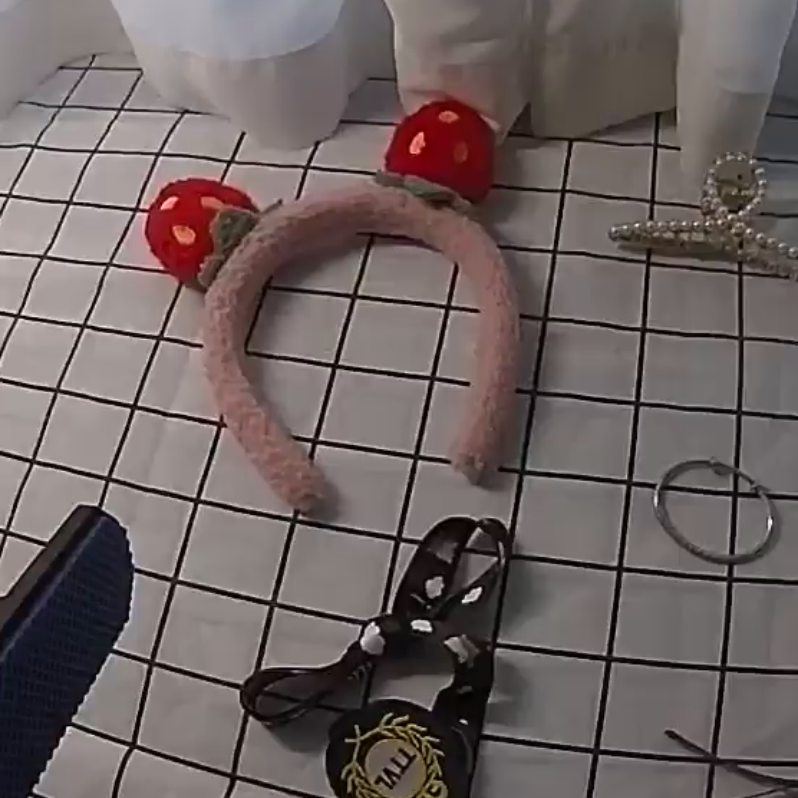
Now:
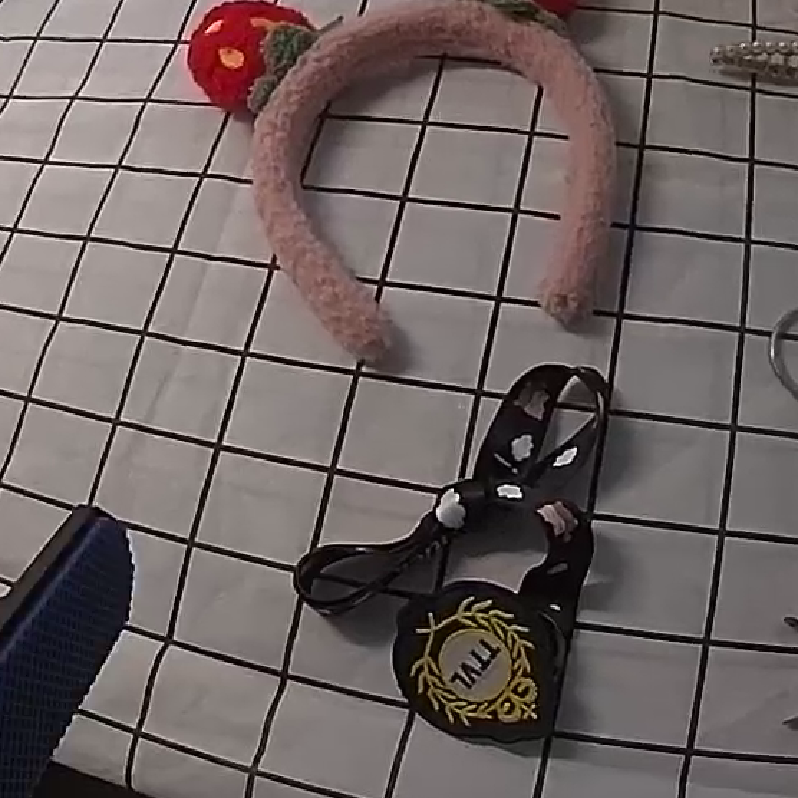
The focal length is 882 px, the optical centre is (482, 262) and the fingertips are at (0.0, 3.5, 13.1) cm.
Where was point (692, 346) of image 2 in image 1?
[585, 498]
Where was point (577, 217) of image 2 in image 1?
[485, 385]
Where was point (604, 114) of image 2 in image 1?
[510, 292]
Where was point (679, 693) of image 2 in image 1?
[573, 794]
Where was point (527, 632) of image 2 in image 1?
[439, 742]
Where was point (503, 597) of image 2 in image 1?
[418, 713]
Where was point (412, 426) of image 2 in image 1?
[341, 568]
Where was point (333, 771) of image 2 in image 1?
out of view
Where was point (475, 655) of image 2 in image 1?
[395, 761]
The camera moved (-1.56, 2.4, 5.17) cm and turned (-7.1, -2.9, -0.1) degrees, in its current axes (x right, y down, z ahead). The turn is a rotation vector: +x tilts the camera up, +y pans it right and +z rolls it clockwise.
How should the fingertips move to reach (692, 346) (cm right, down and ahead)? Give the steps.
Match in image 1: (585, 498)
Lens distortion: small
Without the rotation = (585, 498) rotated by (7.1, 2.9, 0.1) degrees = (627, 386)
Parallax in x = 627 - 692 = -65 px
Pixels from centre = 627 - 482 = 145 px
Depth = (focal length × move right - pixels from centre × move ahead) / parallax = (882 × (-1.56) - 145 × 5.17) / (-65) = (-1375.92 - 749.65) / (-65) = -2125.57 / (-65) = 32.7 cm
Right of the camera ≈ 8.0 cm
Down from the camera ≈ 3.2 cm
From the fingertips = (right, down, depth) - fingertips = (8.0, 3.2, 32.7) - (0.0, 3.5, 13.1) = (8.0, -0.3, 19.6) cm
Would the fingertips close on that exact spot? no
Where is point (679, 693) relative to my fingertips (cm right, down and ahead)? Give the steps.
Match in image 1: (573, 794)
Lens distortion: too large to triangulate
Depth by eye ≈ 26.5 cm
Right of the camera ≈ 6.6 cm
Down from the camera ≈ 14.5 cm
From the fingertips = (right, down, depth) - fingertips = (6.6, 14.5, 26.5) - (0.0, 3.5, 13.1) = (6.6, 11.0, 13.4) cm
Would the fingertips close on that exact spot? no
